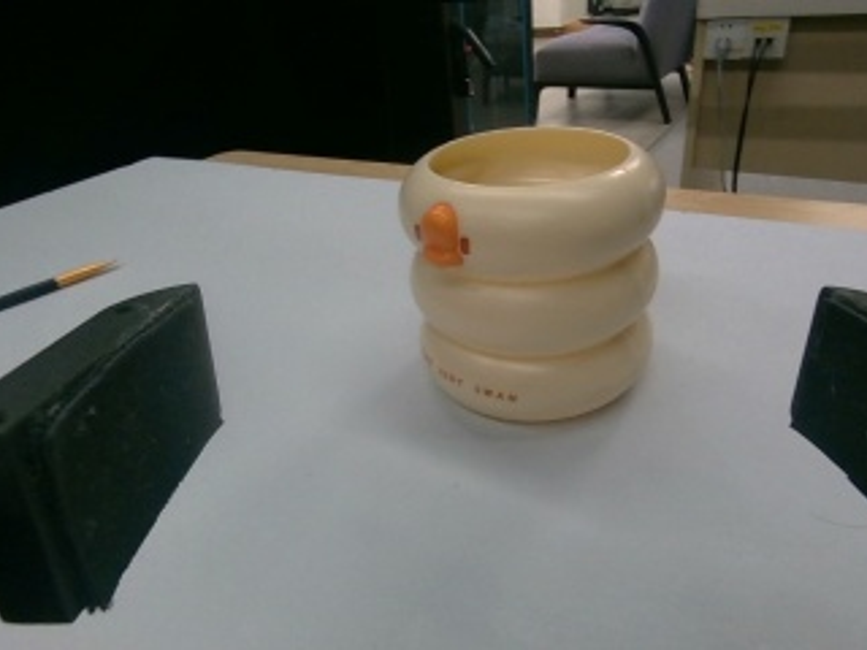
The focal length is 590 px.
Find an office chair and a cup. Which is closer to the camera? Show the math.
Office chair: pixel (610, 55), depth ≈ 316.1 cm
Cup: pixel (532, 272), depth ≈ 20.1 cm
Comparison: 20.1 < 316.1
Closer: cup
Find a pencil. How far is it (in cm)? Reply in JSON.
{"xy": [1, 301], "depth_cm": 37.8}
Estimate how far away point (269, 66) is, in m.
1.607
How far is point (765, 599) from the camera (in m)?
0.169
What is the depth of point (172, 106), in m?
1.417
